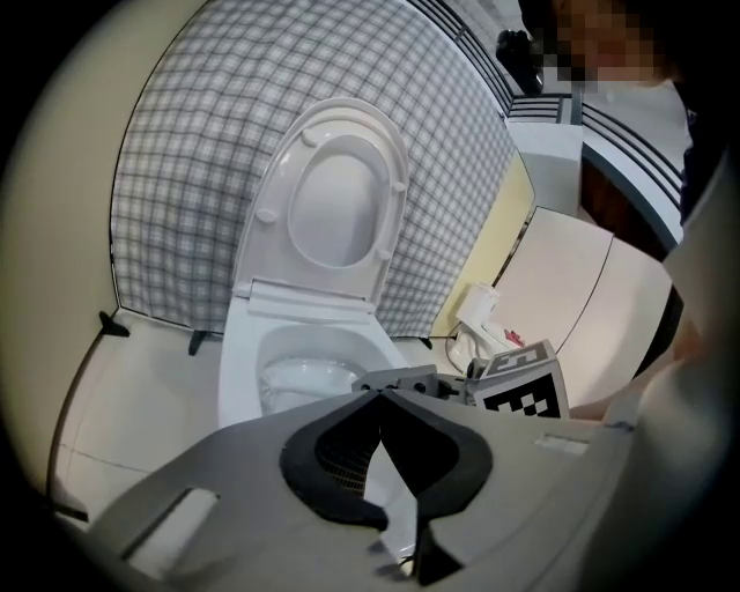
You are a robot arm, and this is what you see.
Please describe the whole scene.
A white toilet with its lid up stands against a panel with a grey and white checked pattern. A grey gripper with black jaws fills the bottom of the view, with a black and white square marker next to it. A person with a blurred face is partly visible at the upper right, near some dark railings.
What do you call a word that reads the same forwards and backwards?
It is called a palindrome.
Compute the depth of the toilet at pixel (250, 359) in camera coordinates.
22.6 centimeters
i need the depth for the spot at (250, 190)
44.7 centimeters
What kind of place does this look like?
It looks like a small mock bathroom set up with light panels inside a larger room.
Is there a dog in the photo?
No, there is no dog in view.
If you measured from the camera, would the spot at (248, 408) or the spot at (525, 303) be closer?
The spot at (248, 408)
